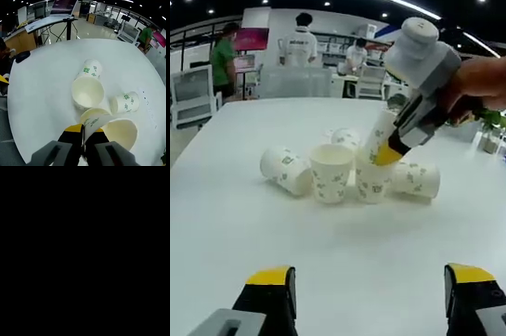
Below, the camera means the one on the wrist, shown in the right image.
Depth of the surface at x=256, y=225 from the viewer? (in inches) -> 11.1 inches
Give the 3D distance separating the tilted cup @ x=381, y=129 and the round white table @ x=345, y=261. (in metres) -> 0.191 metres
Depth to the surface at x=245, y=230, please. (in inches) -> 10.6 inches
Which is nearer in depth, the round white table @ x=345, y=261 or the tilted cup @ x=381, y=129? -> the round white table
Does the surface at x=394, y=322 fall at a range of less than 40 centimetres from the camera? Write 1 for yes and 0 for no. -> 1
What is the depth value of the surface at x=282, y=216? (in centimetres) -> 30.2 centimetres
